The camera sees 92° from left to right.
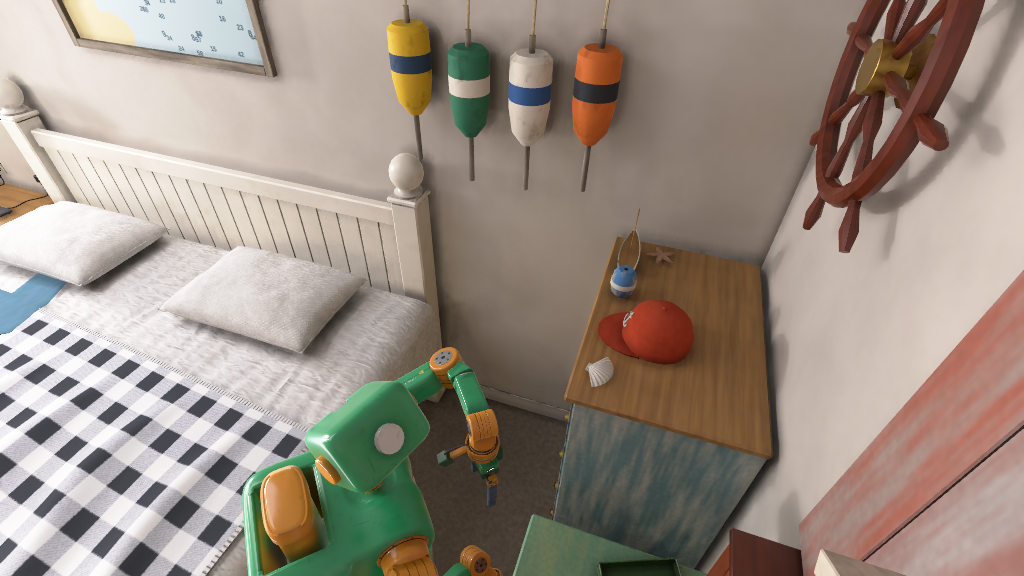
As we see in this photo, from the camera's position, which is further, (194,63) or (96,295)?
(96,295)

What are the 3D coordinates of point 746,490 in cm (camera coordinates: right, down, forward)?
(56.3, 48.6, 120.1)

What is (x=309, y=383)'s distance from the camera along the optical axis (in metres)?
1.678

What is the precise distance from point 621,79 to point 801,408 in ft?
3.168

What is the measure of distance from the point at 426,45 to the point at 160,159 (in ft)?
4.673

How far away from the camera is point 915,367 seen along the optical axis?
0.668 meters

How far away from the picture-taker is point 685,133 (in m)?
1.449

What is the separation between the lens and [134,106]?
2.112 meters

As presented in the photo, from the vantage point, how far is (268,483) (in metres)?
0.873

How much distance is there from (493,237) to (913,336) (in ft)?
4.596

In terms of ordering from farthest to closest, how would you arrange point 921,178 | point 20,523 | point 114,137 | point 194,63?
point 114,137 > point 194,63 > point 20,523 > point 921,178

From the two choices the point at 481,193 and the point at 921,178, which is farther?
the point at 481,193

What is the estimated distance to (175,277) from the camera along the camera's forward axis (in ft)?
6.813

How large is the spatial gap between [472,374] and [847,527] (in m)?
0.688

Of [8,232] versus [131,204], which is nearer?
[8,232]

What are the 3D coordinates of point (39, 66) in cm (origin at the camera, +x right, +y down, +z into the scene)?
(-203.1, -95.2, 215.0)

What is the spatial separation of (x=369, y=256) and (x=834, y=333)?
1679 millimetres

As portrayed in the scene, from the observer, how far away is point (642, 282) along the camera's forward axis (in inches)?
59.26

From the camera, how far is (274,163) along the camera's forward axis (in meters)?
2.051

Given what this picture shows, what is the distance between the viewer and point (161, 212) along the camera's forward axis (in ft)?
7.804

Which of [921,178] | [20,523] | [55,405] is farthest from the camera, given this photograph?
[55,405]

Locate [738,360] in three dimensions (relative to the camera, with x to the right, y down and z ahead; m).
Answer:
(0.578, 0.185, 1.277)

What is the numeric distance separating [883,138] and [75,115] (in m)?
3.032
